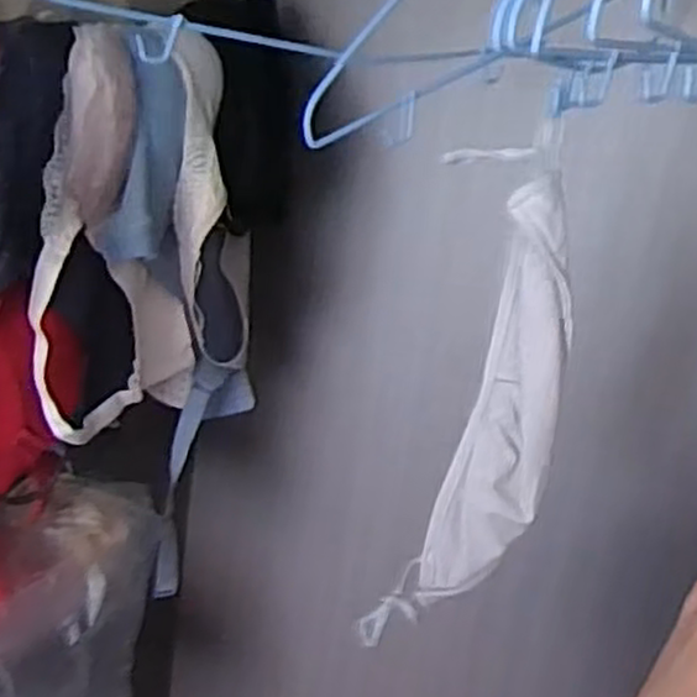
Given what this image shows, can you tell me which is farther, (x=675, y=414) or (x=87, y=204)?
(x=675, y=414)

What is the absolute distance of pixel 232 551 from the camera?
106.8 cm

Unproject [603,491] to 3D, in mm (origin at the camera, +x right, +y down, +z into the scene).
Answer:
(240, 135, 879)

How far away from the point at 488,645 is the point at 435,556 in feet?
1.71

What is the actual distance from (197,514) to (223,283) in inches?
16.62

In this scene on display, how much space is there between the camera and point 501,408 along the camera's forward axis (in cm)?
46.9

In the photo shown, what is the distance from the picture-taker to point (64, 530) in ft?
2.33

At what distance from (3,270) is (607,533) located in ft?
2.02

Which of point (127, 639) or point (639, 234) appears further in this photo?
point (639, 234)

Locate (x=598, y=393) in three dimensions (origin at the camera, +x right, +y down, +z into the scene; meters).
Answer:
(0.230, 0.042, 0.858)

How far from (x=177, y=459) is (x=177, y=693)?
0.45m

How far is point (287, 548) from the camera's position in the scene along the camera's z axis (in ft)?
3.44

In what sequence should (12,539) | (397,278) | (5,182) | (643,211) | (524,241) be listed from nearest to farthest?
(524,241) → (5,182) → (12,539) → (643,211) → (397,278)

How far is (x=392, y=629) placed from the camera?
1.00 metres

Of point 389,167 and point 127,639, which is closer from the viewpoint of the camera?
point 127,639

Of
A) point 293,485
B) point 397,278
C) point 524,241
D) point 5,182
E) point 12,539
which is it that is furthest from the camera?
point 293,485

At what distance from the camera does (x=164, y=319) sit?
0.75m

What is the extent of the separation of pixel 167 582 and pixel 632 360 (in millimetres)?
475

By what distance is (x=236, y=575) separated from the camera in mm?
1074

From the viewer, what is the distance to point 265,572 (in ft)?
3.49

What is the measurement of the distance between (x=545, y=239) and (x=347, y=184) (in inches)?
17.61

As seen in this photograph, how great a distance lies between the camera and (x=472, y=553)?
490 millimetres

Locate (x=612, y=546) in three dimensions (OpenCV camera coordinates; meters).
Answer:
(0.251, 0.190, 0.889)
